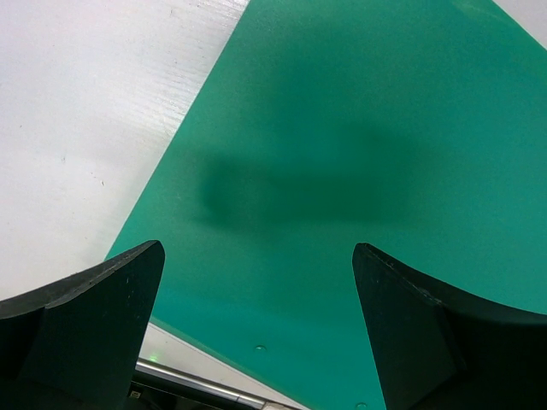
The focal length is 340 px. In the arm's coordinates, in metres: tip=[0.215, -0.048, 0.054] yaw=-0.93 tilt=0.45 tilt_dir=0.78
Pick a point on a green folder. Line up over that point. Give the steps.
Green folder: pixel (382, 123)
Spot straight below the gripper: (265, 208)
Error right in the picture ~ 0.057 m
Error up in the picture ~ 0.050 m
Picture right, in the arm's axes = (cos(yaw), sin(yaw)) = (cos(-0.93), sin(-0.93)) = (0.598, -0.802)
Picture up, in the arm's axes = (-sin(yaw), cos(yaw)) = (0.802, 0.598)
Move = error right * picture right + error up * picture up = 0.057 * (0.598, -0.802) + 0.050 * (0.802, 0.598) = (0.074, -0.016) m
Goal = tip + move = (0.215, -0.048) + (0.074, -0.016) = (0.289, -0.064) m
Length of the move = sqrt(0.074**2 + (-0.016)**2) = 0.076 m
Lined up already (within 0.02 m)? 0.076 >= 0.02, so no
